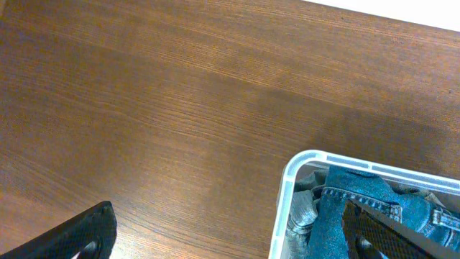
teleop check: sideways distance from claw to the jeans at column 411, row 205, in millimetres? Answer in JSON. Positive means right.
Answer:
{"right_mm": 178}
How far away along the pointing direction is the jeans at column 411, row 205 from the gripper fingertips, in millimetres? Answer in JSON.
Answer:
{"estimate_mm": 101}
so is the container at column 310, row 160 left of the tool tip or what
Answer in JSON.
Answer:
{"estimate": false}
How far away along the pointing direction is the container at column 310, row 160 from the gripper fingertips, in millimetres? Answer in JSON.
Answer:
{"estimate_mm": 115}
